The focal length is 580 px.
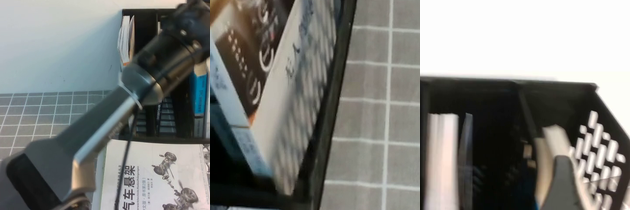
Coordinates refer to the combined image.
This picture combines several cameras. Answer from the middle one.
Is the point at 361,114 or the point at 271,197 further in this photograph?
the point at 361,114

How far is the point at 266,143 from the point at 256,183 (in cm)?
3.6

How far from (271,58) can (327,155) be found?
0.110m

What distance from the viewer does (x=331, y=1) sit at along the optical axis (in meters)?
0.480

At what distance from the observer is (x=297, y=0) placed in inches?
15.49

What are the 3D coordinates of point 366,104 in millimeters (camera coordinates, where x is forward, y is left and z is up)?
(485, -43, 0)

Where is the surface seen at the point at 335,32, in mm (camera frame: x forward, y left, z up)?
(499, -18, 61)

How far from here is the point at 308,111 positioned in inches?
17.00

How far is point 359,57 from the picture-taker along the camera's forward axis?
51.2 centimetres

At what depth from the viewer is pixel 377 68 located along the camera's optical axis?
50.7 centimetres

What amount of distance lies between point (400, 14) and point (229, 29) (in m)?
0.277

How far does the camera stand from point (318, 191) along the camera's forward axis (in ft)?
1.277

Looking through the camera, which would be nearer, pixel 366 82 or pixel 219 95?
pixel 219 95

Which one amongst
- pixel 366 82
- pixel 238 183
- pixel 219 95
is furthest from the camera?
pixel 366 82

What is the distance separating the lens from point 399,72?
50.4 centimetres

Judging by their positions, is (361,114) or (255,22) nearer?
(255,22)

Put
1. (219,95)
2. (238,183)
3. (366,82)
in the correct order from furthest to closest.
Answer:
(366,82) → (238,183) → (219,95)

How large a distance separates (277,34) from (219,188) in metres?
0.100

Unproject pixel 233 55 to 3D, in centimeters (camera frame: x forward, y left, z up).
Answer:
(30.2, 4.1, 2.5)

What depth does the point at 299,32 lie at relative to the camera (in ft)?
1.320

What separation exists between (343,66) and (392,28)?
78 mm

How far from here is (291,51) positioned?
389 millimetres

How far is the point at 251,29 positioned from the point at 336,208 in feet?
0.550
